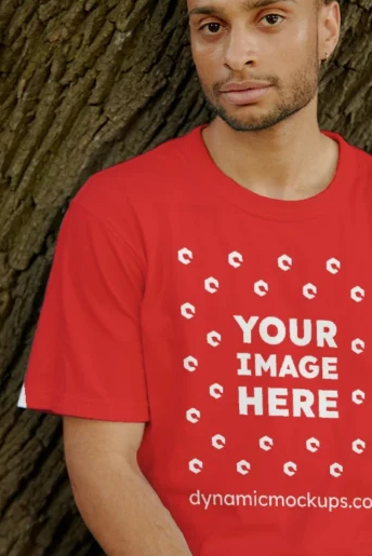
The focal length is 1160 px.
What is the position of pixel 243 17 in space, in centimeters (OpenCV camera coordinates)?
(13, -57, 253)

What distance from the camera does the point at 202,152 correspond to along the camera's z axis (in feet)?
8.60

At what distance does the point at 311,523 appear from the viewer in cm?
243

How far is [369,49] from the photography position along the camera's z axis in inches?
114

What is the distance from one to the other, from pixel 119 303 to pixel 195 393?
0.80ft

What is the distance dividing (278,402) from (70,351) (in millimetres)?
441

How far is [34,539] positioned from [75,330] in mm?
716

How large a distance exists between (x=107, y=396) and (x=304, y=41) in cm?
89

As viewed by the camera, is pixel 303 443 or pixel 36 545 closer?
pixel 303 443

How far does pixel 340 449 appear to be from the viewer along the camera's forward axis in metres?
2.46

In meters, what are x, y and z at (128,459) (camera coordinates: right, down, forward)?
(-0.12, 0.37, 2.41)

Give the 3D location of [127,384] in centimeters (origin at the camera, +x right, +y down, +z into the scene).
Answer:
(-12, 22, 242)

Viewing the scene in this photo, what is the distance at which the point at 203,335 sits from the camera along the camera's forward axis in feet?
7.98

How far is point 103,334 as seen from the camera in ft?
7.93

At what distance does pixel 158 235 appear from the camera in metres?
2.47

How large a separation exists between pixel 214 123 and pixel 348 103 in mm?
453

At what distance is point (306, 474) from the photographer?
2.44 meters

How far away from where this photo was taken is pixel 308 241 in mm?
2530

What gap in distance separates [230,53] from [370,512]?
1.03 metres
